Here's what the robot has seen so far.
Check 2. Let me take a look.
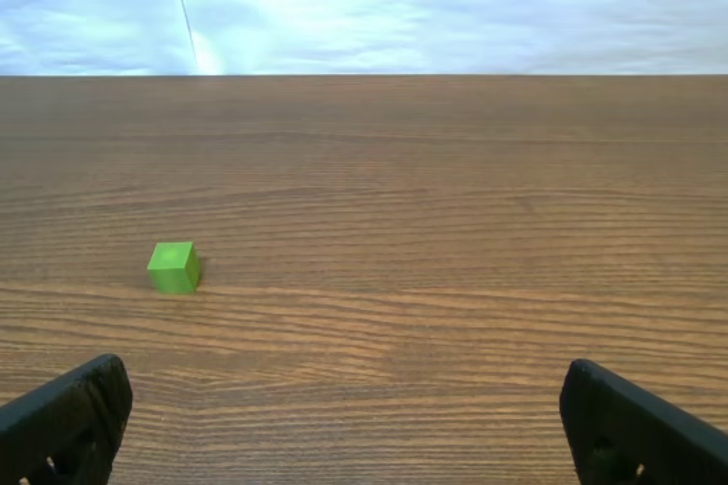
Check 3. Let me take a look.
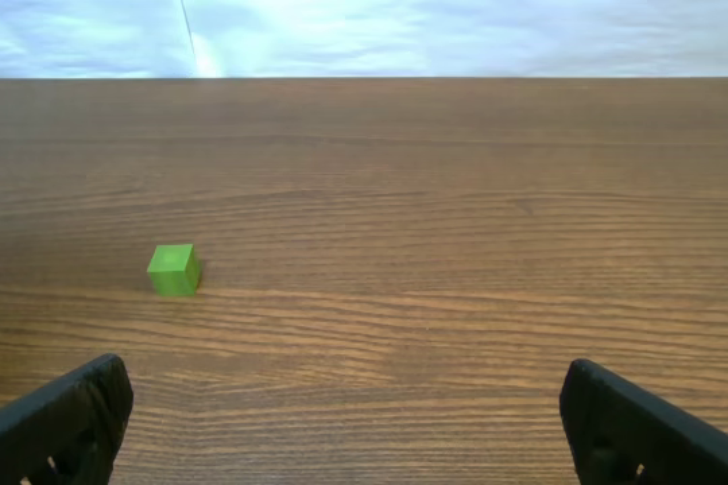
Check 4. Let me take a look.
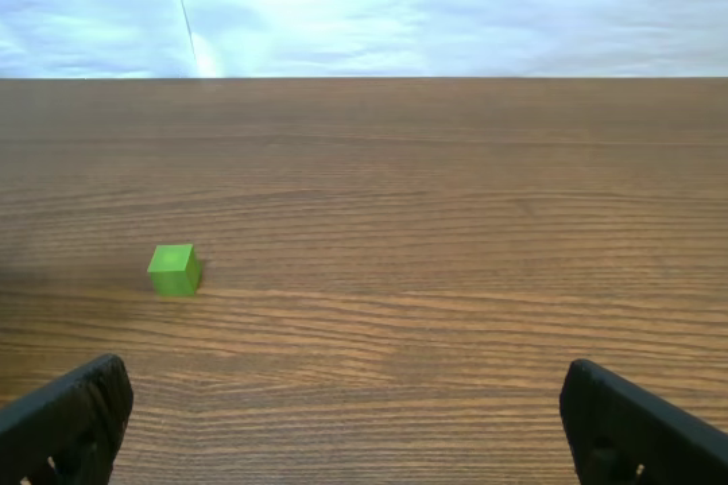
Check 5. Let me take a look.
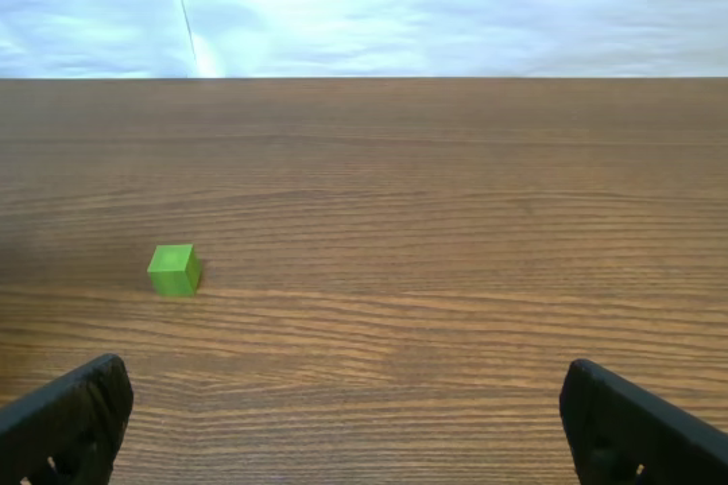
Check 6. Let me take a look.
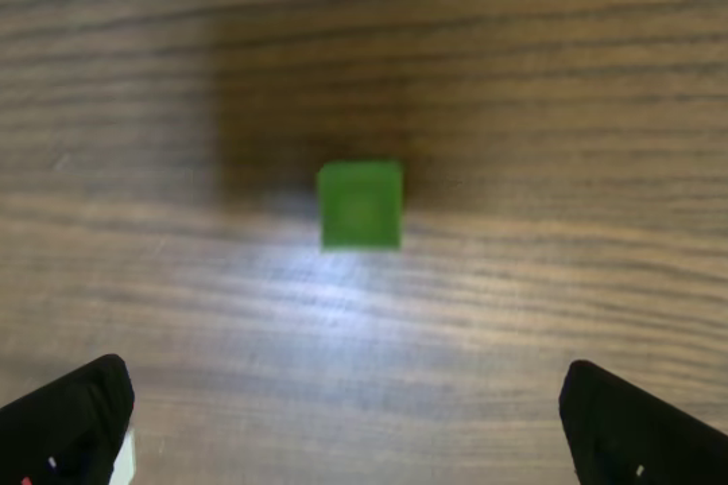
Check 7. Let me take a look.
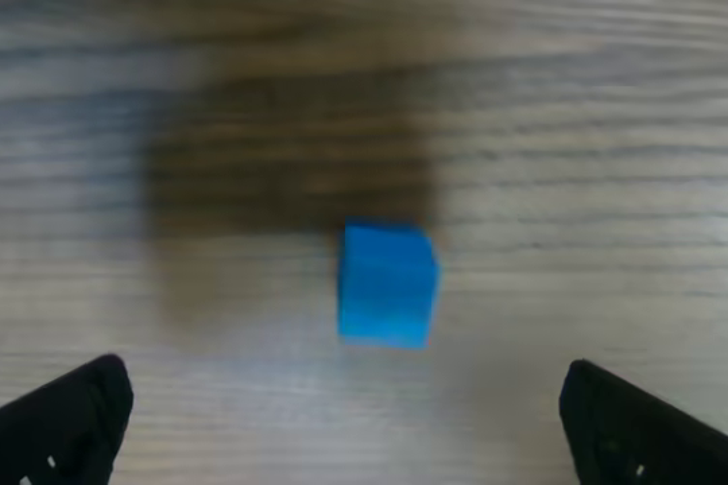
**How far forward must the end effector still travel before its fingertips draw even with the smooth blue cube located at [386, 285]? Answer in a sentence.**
The smooth blue cube located at [386, 285] lies ahead of the gripper tips, along the gripper axis, by 3.2 cm.

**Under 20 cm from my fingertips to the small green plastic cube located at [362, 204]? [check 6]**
Yes

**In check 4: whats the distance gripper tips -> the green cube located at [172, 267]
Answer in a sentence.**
Distance from the claw tips to the green cube located at [172, 267] is estimated at 24.1 cm.

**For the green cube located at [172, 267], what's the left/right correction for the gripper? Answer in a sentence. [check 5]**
The lateral shift required before the jaws line up with the green cube located at [172, 267] is 12.3 cm left.

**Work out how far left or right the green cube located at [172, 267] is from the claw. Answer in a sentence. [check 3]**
The sideways correction needed to align the end effector with the green cube located at [172, 267] is 12.3 cm left.

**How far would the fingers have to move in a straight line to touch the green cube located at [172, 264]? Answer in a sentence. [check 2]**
The separation between the fingertips and the green cube located at [172, 264] measures 24.2 cm.

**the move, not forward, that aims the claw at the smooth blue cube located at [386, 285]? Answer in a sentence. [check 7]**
In the wrist camera view, aligning the jaws with the smooth blue cube located at [386, 285] takes a move of 1.1 cm right and 0.5 cm up.

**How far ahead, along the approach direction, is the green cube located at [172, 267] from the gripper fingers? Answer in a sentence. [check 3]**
For the fingertips to be even with the green cube located at [172, 267], the arm must advance 18.9 cm.

